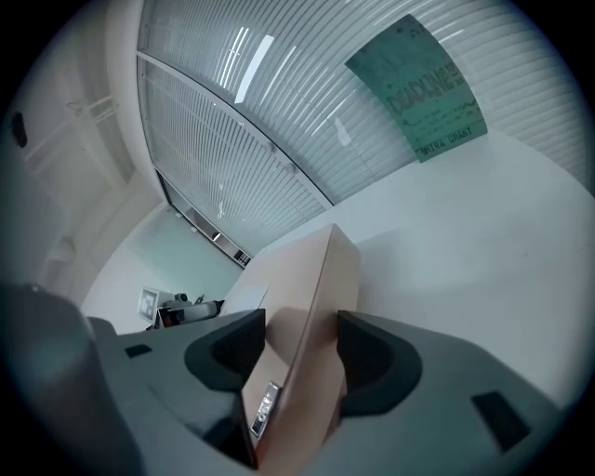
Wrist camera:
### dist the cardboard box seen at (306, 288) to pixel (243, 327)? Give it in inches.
2.2 in

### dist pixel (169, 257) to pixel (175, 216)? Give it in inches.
25.7 in

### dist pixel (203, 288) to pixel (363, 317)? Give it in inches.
92.4 in

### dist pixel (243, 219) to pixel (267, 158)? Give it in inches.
19.8 in

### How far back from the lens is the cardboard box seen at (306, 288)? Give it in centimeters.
11.1 cm

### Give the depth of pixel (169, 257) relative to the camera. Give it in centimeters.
164.3 cm

